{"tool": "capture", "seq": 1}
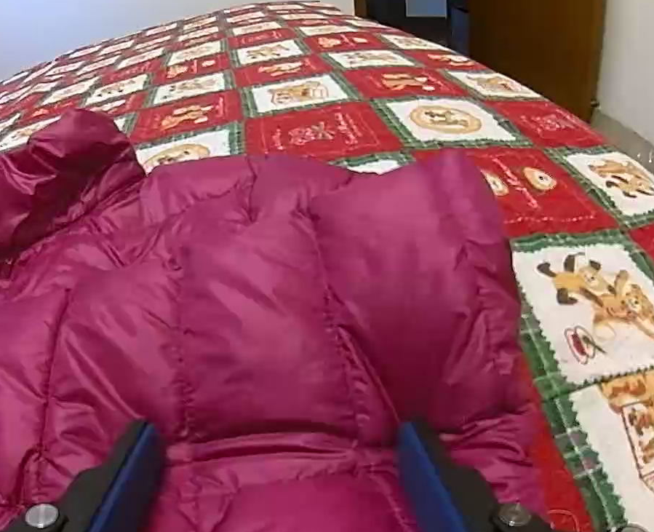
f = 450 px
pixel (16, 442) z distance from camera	10 cm.
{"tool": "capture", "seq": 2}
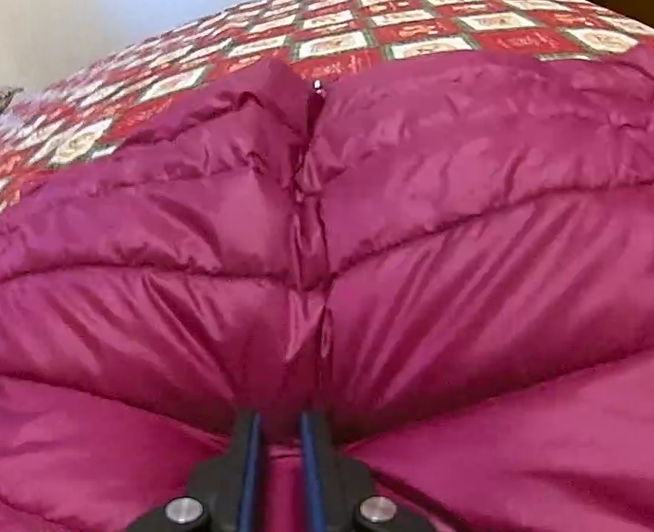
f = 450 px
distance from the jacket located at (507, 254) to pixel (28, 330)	15 cm.
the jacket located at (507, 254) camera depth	11 cm.
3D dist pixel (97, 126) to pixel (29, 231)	37 cm.
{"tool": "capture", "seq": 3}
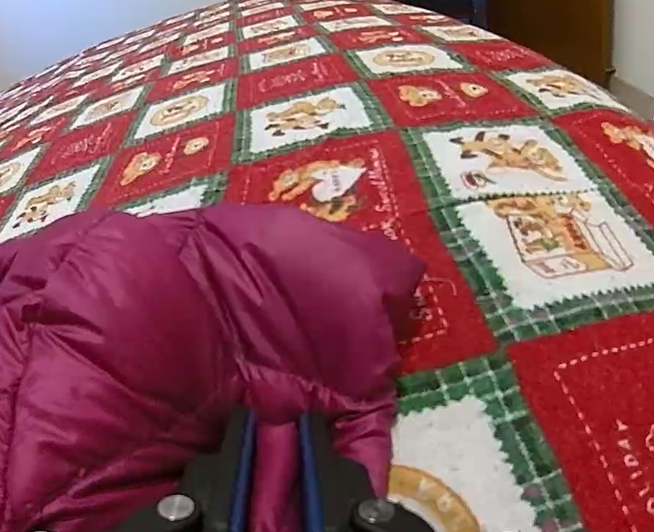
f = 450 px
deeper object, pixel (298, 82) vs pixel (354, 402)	Pixel (298, 82).
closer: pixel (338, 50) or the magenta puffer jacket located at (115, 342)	The magenta puffer jacket located at (115, 342).
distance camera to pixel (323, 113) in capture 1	32 cm.
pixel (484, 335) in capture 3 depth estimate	13 cm.
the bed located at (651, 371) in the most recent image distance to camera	11 cm.
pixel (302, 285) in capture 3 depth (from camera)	12 cm.
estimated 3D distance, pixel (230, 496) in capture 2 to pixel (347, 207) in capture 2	9 cm.
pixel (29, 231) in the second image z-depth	15 cm.
